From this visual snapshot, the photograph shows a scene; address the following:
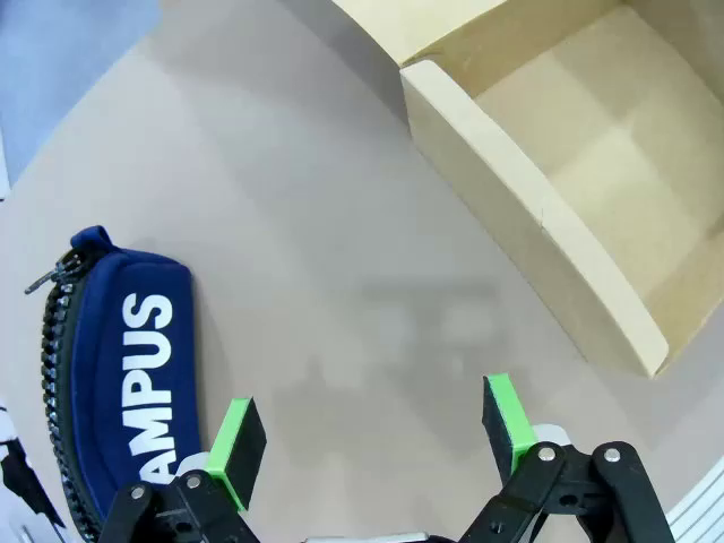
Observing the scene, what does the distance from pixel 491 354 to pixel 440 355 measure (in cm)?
3.1

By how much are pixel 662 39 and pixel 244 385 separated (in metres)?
0.425

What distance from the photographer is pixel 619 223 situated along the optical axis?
22.9 cm

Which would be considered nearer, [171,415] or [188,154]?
[171,415]

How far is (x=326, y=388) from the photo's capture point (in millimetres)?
249

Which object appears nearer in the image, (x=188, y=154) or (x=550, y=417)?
(x=550, y=417)

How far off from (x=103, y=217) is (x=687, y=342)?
401mm

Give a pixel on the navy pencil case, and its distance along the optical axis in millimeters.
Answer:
(119, 386), 203 millimeters

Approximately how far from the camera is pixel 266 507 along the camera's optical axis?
0.809ft

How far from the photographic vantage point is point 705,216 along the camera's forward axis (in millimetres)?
216

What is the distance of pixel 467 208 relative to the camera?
0.809ft

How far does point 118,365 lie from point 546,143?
30.0cm

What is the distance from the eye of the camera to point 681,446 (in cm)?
20.4

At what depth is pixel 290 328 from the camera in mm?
257

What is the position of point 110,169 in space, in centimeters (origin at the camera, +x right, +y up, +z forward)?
(-21.8, 9.4, 29.9)

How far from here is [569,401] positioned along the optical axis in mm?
223

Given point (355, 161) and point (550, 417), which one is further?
point (355, 161)

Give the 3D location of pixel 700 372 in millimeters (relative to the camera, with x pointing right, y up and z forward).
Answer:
(233, -65, 207)
